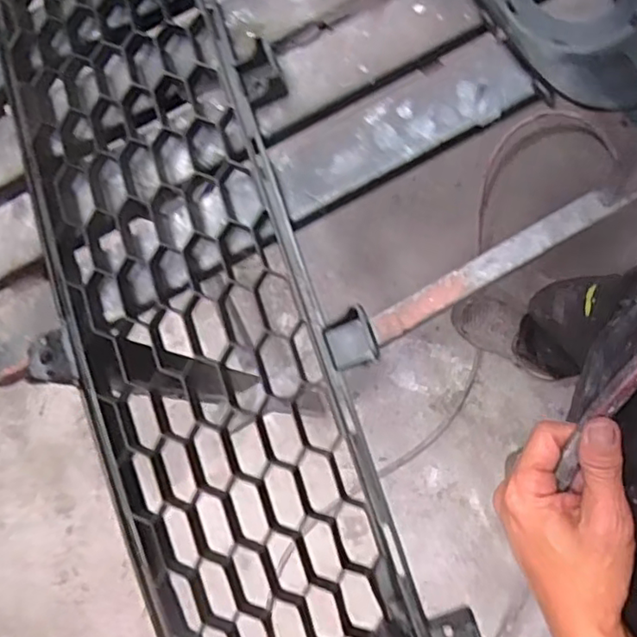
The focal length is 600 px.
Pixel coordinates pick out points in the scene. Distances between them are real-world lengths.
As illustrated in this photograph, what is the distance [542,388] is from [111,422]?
1030mm

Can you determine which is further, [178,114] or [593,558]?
[178,114]

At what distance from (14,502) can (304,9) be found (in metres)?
1.359

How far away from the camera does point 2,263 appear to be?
0.486m

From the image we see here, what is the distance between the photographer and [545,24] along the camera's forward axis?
15.10 inches

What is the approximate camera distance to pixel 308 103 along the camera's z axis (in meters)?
0.455

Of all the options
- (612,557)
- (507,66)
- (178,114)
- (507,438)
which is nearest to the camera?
(612,557)

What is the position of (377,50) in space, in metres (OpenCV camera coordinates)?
(0.047, -0.209, 0.442)

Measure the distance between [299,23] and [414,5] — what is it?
92mm

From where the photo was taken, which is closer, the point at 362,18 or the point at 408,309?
the point at 362,18

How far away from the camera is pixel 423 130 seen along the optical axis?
430 mm

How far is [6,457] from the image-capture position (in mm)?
1484

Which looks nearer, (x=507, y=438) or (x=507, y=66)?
(x=507, y=66)

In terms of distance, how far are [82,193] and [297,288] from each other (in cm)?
18.8

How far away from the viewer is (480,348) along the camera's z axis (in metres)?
1.295

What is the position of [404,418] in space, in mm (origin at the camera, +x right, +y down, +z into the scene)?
(196, 210, 1306)

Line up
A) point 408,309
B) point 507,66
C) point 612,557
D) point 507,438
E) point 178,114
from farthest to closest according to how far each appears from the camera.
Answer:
point 507,438 → point 408,309 → point 178,114 → point 507,66 → point 612,557

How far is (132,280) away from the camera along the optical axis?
0.465m

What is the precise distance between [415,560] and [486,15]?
1113 mm

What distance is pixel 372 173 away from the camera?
437mm

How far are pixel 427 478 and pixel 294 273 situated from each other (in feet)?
3.189

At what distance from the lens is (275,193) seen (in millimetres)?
437

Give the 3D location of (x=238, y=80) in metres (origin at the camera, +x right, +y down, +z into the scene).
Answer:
(-0.058, -0.182, 0.448)
